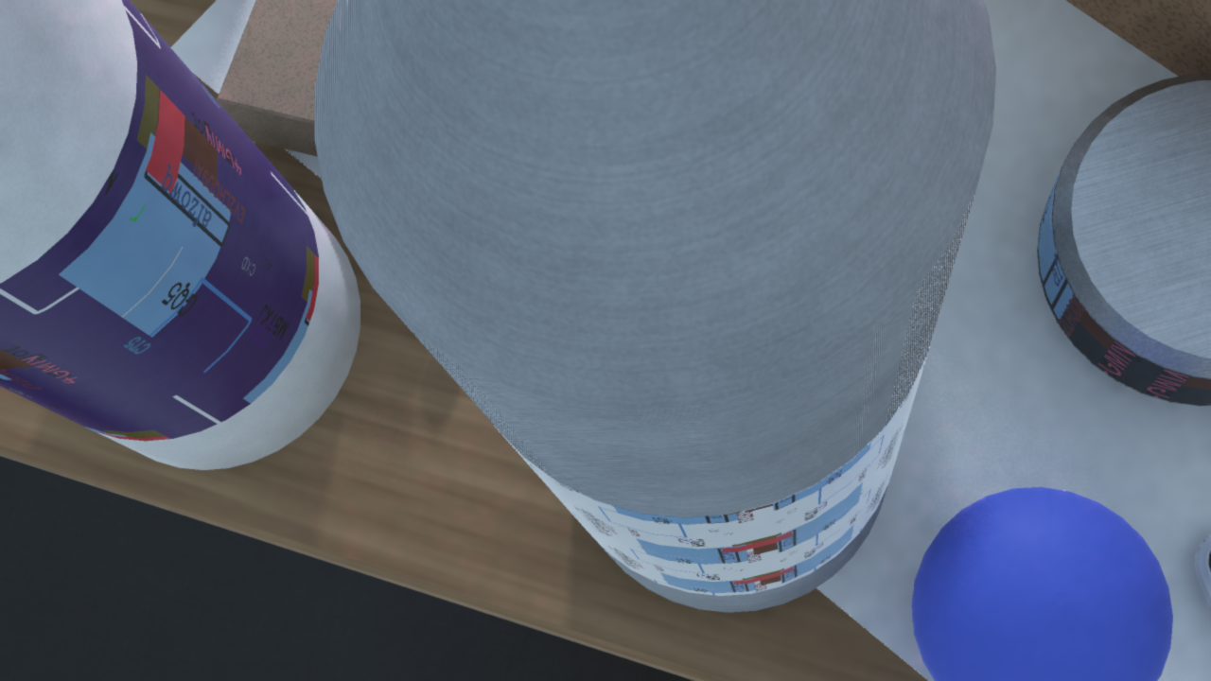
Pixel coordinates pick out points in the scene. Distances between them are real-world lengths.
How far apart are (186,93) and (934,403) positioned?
0.214 metres

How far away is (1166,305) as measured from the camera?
1.214ft

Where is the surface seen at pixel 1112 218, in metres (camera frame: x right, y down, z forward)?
(0.131, -0.032, 0.378)

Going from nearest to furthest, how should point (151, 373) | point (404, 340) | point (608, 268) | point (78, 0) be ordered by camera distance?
point (608, 268)
point (78, 0)
point (151, 373)
point (404, 340)

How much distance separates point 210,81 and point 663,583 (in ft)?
0.742

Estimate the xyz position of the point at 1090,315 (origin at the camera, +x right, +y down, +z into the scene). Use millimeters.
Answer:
(125, -6, 376)

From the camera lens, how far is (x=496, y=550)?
1.352 ft

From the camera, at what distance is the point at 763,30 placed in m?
0.143

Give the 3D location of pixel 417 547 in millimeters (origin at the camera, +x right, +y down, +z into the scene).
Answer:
(-53, 59, 415)

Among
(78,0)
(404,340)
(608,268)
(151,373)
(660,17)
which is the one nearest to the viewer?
(660,17)

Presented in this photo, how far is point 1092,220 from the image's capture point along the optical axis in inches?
14.91

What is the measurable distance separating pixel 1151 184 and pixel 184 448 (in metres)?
0.268

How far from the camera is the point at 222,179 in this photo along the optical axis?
333mm

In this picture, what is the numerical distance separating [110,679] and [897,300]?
112.3 centimetres

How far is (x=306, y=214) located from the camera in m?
0.402

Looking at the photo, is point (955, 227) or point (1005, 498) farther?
point (1005, 498)

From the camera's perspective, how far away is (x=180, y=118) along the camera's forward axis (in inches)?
12.23

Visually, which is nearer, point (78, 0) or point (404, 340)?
point (78, 0)

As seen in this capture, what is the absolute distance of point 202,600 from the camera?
1.183 meters

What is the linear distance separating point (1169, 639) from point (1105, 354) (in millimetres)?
80

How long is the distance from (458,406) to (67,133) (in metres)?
0.177

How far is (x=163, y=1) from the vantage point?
1.567 ft

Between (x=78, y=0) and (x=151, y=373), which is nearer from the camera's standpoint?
(x=78, y=0)
